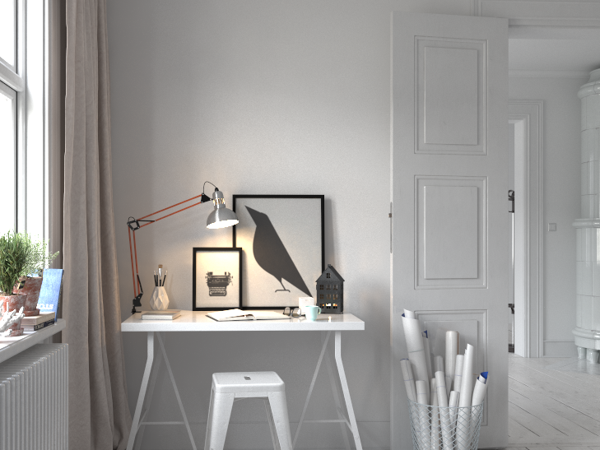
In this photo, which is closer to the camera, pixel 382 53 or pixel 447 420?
pixel 447 420

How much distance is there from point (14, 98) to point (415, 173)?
2.03m

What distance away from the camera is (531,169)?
7230 mm

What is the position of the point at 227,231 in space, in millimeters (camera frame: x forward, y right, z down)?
(3933, -392, 36)

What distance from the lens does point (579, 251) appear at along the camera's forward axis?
7.01 meters

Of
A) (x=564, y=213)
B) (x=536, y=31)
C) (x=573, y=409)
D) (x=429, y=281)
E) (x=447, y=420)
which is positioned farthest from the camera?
(x=564, y=213)

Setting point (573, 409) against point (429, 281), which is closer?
point (429, 281)

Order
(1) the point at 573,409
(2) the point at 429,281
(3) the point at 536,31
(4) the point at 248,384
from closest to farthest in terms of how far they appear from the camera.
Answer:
(4) the point at 248,384 < (2) the point at 429,281 < (3) the point at 536,31 < (1) the point at 573,409

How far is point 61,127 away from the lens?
330 cm

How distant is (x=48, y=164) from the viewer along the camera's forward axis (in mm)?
2993

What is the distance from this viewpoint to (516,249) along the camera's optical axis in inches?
291

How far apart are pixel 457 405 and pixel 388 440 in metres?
0.54

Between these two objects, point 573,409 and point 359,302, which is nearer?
point 359,302

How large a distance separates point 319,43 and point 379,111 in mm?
494

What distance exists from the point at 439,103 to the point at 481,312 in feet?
3.75

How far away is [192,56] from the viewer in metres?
3.94

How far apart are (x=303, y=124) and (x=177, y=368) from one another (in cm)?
149

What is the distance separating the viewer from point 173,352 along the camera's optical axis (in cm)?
389

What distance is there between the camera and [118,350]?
3.58 meters

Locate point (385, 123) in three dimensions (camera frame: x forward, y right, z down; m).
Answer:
(4.03, 0.47, -0.55)

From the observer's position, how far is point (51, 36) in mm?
3024

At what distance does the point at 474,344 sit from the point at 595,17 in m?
1.92

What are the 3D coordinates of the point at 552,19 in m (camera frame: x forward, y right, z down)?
(4.10, 1.39, -1.13)
